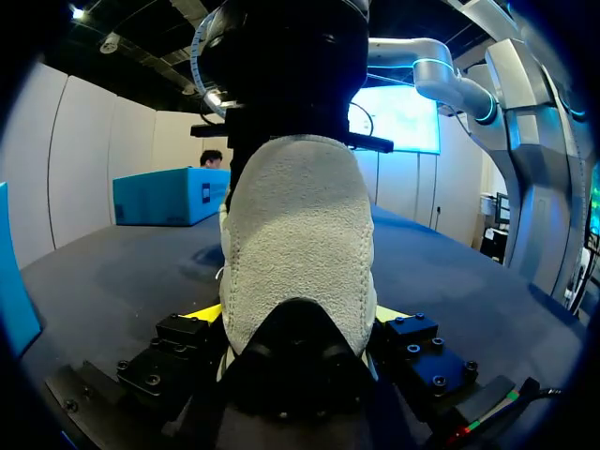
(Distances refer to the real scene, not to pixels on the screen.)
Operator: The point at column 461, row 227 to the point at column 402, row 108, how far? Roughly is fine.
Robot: 6 ft
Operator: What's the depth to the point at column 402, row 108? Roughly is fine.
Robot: 4 ft
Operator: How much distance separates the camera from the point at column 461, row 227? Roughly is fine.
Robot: 6 ft
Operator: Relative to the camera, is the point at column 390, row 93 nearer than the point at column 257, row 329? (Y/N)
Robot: N
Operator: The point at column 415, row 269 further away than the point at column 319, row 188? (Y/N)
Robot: Y
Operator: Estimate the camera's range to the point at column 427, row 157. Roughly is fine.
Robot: 6 ft
